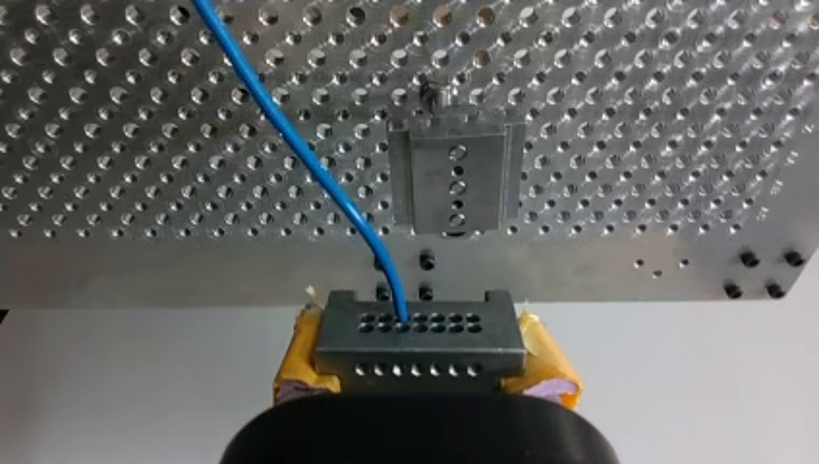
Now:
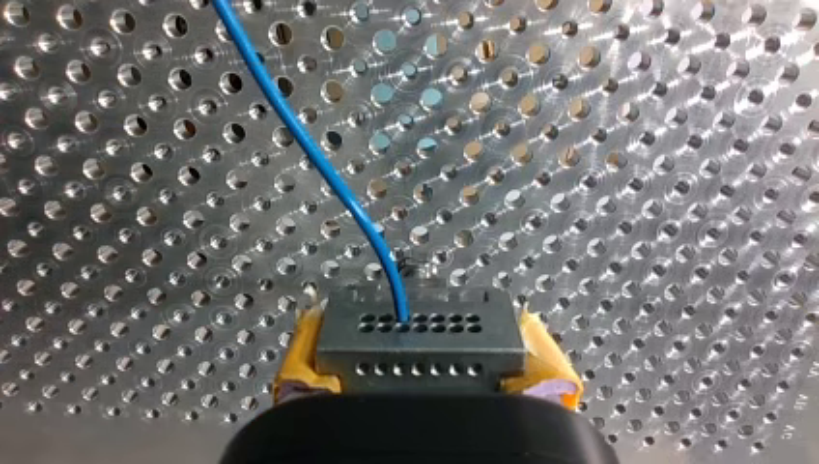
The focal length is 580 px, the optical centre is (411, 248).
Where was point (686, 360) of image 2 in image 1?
[678, 157]
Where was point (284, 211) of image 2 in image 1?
[314, 44]
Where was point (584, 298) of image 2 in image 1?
[590, 108]
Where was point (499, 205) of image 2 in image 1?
[513, 23]
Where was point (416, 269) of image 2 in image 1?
[438, 92]
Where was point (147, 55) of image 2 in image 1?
out of view
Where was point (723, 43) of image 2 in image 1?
out of view
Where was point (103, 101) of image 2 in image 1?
out of view
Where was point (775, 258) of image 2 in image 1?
[766, 58]
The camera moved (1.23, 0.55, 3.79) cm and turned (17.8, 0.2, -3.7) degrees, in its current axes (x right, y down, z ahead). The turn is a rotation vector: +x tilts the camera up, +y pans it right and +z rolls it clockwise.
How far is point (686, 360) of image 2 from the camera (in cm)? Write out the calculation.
In image 1: (678, 157)
Lens distortion: small
Without the rotation = (678, 157) rotated by (-17.8, -0.2, 3.7) degrees = (676, 356)
Disparity in x = 676 - 686 = -10 px
Pixels from centre = 676 - 411 = 265 px
Depth = (focal length * move right - pixels from centre * move ahead) / disparity = (580 * 1.23 - 265 * 3.79) / (-10) = (713.4 - 1004.35) / (-10) = -290.95 / (-10) = 29.1 cm
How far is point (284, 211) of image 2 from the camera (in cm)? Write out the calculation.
In image 1: (314, 44)
Lens distortion: small
Without the rotation = (314, 44) rotated by (-17.8, -0.2, 3.7) degrees = (325, 226)
Disparity in x = 325 - 284 = 41 px
Pixels from centre = 325 - 411 = -86 px
Depth = (focal length * move right - pixels from centre * move ahead) / disparity = (580 * 1.23 - (-86) * 3.79) / 41 = (713.4 - (-325.94)) / 41 = 1039.34 / 41 = 25.3 cm
